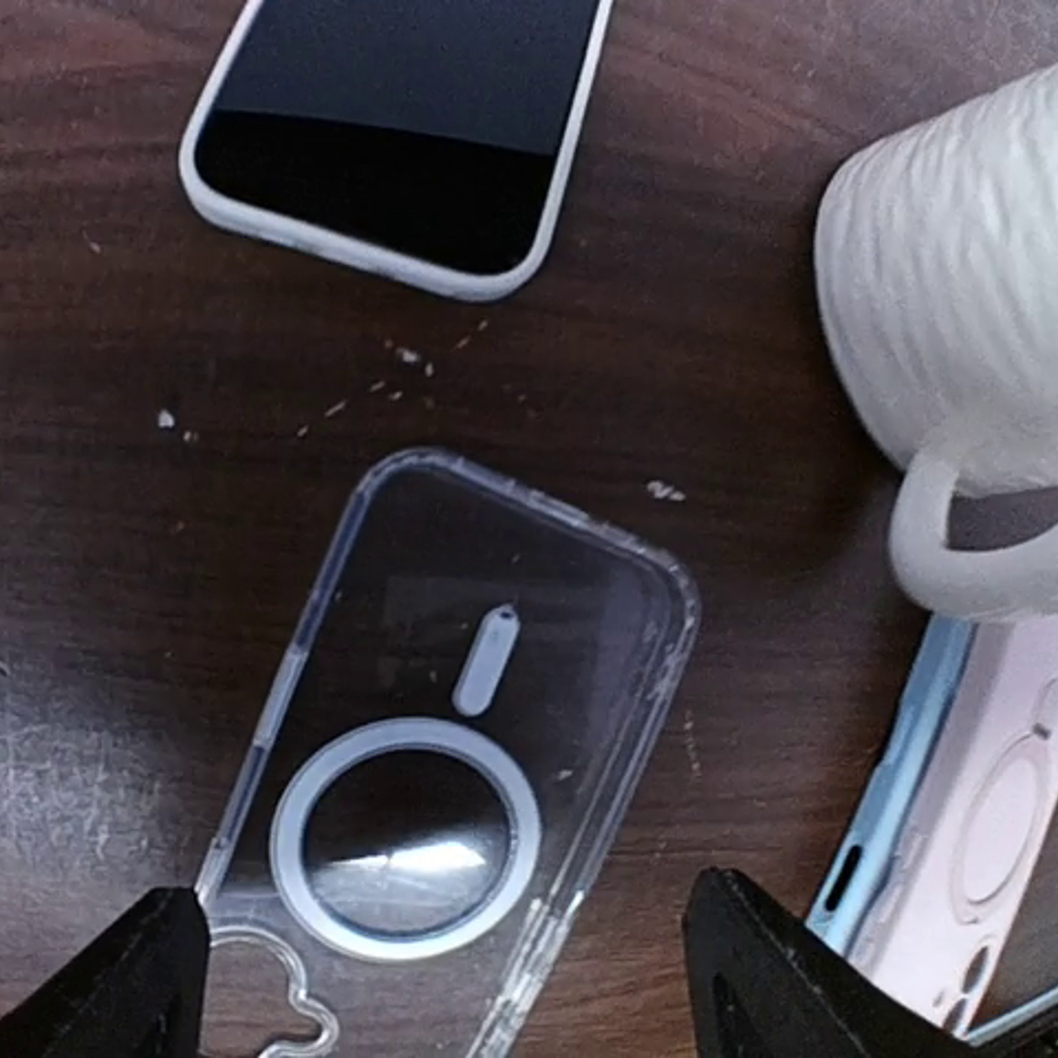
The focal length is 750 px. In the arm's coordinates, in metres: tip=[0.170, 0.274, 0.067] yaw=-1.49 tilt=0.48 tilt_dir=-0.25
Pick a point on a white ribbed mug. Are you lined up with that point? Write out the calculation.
White ribbed mug: pixel (995, 309)
Going straight down, the gripper lands at: (398, 805)
Gap right in the image ≈ 0.111 m
Gap up in the image ≈ 0.095 m
Image right, in the arm's axes = (cos(yaw), sin(yaw)) = (cos(-1.49), sin(-1.49)) = (0.081, -0.997)
Image up, in the arm's axes = (-sin(yaw), cos(yaw)) = (0.997, 0.081)
Move = gap right · image right + gap up · image up = 0.111 · (0.081, -0.997) + 0.095 · (0.997, 0.081) = (0.104, -0.103) m
Target = tip + move = (0.170, 0.274) + (0.104, -0.103) = (0.274, 0.171) m
Distance to move = √(0.104² + (-0.103)²) = 0.146 m
Lined up (within 0.02 m)? 0.146 ≥ 0.02, so no
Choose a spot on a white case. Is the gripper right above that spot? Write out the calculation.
White case: pixel (400, 122)
Going straight down, the gripper lands at: (398, 805)
Gap right in the image ≈ 0.000 m
Gap up in the image ≈ 0.136 m
Image right, in the arm's axes = (cos(yaw), sin(yaw)) = (cos(-1.49), sin(-1.49)) = (0.081, -0.997)
Image up, in the arm's axes = (-sin(yaw), cos(yaw)) = (0.997, 0.081)
Move = gap right · image right + gap up · image up = 0.000 · (0.081, -0.997) + 0.136 · (0.997, 0.081) = (0.136, 0.011) m
Target = tip + move = (0.170, 0.274) + (0.136, 0.011) = (0.306, 0.285) m
Distance to move = √(0.136² + 0.011²) = 0.136 m
Lined up (within 0.02 m)? 0.136 ≥ 0.02, so no
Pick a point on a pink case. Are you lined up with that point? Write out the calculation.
Pink case: pixel (984, 816)
Going straight down, the gripper lands at: (398, 805)
Gap right in the image ≈ 0.154 m
Gap up in the image ≈ -0.023 m
Image right, in the arm's axes = (cos(yaw), sin(yaw)) = (cos(-1.49), sin(-1.49)) = (0.081, -0.997)
Image up, in the arm's axes = (-sin(yaw), cos(yaw)) = (0.997, 0.081)
Move = gap right · image right + gap up · image up = 0.154 · (0.081, -0.997) + (-0.023) · (0.997, 0.081) = (-0.010, -0.155) m
Target = tip + move = (0.170, 0.274) + (-0.010, -0.155) = (0.160, 0.119) m
Distance to move = √((-0.010)² + (-0.155)²) = 0.155 m
Lined up (within 0.02 m)? 0.155 ≥ 0.02, so no
